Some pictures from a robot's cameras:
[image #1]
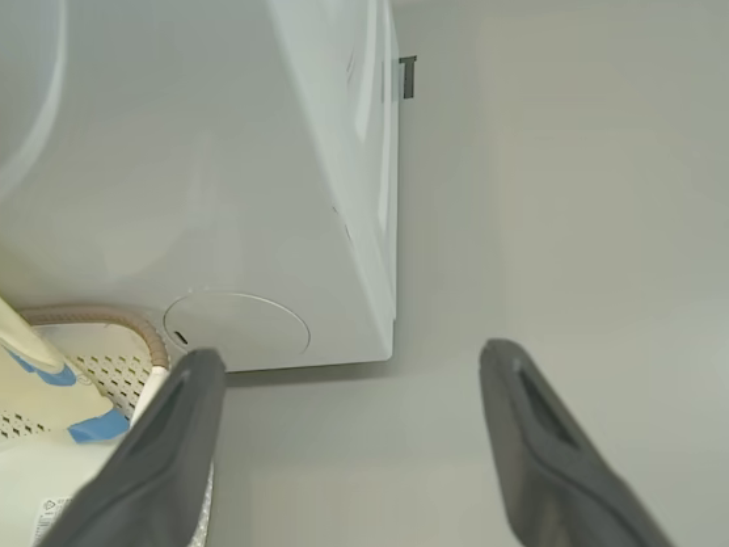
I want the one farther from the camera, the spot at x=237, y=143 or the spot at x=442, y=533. The spot at x=442, y=533 is farther.
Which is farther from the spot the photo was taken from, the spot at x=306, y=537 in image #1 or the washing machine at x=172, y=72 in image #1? The spot at x=306, y=537 in image #1 is farther.
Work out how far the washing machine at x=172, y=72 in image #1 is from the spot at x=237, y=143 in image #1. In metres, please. Roughly 0.05 m in a straight line.
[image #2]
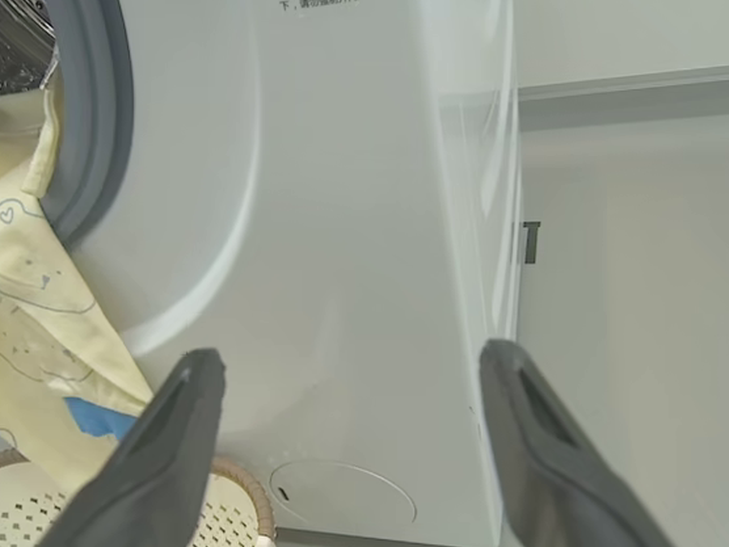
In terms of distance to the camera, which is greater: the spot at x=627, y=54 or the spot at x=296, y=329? The farther one is the spot at x=627, y=54.
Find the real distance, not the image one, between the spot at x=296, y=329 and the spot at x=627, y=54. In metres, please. Just about 0.66 m.
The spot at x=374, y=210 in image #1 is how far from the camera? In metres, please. About 0.47 m.
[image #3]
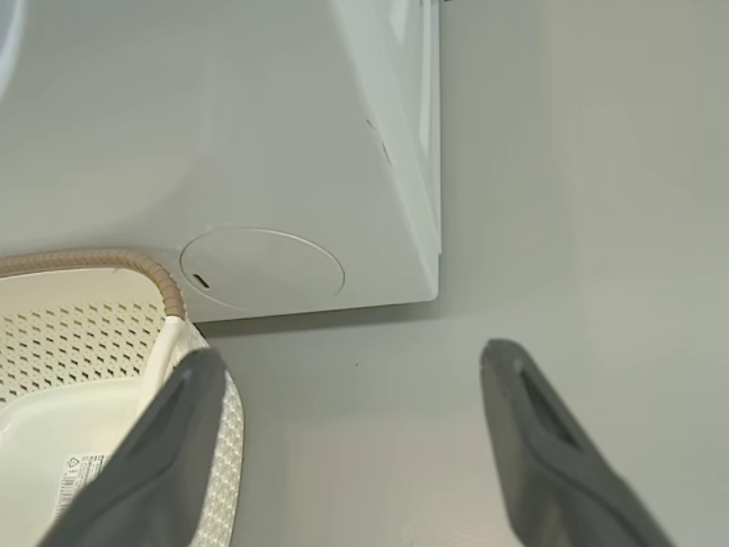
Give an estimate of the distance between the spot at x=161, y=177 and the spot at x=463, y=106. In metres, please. ~0.31 m
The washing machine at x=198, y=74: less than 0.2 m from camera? No
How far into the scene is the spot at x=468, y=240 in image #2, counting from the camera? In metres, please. Around 0.32 m.
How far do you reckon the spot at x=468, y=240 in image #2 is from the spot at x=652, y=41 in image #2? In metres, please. About 0.63 m.
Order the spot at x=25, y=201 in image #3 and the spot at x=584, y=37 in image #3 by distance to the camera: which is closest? Closer: the spot at x=25, y=201 in image #3
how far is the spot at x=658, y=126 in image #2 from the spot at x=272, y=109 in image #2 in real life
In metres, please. Roughly 0.78 m in a straight line.
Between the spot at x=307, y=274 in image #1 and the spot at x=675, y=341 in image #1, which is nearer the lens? The spot at x=307, y=274 in image #1 is in front.
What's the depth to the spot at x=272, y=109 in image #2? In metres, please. Maybe 0.26 m.
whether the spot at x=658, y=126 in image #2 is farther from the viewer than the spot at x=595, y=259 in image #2 Yes
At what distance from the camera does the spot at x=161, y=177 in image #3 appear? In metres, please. The spot at x=161, y=177 in image #3 sits about 0.35 m away.
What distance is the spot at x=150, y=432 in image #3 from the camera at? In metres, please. It's about 0.09 m away.
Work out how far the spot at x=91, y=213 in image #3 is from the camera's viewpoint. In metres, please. Roughly 0.38 m.
